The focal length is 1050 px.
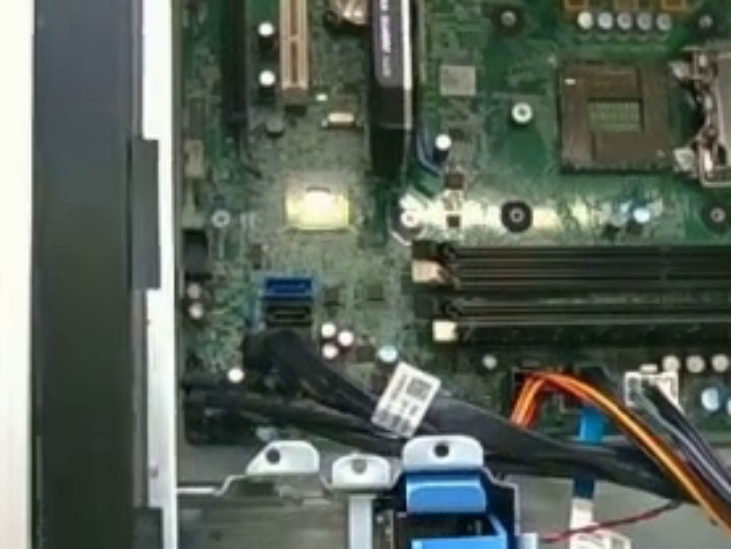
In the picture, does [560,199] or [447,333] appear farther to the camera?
[560,199]

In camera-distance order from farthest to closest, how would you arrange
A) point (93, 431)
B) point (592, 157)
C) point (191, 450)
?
point (592, 157)
point (191, 450)
point (93, 431)

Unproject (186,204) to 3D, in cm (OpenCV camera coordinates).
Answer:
(-6.2, -2.3, 38.1)

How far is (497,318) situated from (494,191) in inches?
2.16

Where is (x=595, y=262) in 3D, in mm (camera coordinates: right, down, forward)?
(82, -4, 373)

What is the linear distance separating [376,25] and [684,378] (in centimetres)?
16.2

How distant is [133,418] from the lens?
20.9 centimetres

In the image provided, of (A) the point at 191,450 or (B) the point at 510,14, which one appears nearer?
(A) the point at 191,450

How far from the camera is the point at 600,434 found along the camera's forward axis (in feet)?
1.08

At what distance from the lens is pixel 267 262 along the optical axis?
0.38m

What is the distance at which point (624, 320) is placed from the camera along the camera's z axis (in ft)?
1.13

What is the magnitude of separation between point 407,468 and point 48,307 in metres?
0.08

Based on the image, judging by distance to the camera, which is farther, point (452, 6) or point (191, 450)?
point (452, 6)

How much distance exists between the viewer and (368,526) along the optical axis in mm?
222

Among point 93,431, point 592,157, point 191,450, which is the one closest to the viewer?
point 93,431

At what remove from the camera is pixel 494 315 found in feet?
1.18

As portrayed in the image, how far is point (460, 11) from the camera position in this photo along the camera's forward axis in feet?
1.32

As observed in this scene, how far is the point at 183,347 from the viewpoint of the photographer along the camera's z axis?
365 mm

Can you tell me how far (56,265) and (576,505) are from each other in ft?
0.58

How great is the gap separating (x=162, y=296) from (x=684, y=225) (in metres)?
0.23

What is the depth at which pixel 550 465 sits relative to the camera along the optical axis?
307mm

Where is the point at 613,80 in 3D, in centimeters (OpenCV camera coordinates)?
(9.2, -7.1, 39.4)

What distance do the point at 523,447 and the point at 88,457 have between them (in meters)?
0.14
